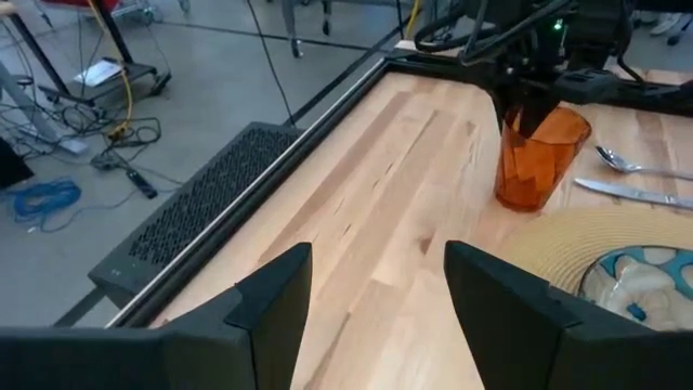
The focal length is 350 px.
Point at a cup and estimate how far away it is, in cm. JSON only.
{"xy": [535, 158], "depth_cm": 38.8}
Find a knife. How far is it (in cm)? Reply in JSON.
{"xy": [617, 190], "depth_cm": 46.0}
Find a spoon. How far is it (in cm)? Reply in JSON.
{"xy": [612, 158], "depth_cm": 50.1}
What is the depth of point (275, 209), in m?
0.48
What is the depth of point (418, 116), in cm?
62.9
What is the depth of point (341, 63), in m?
2.81
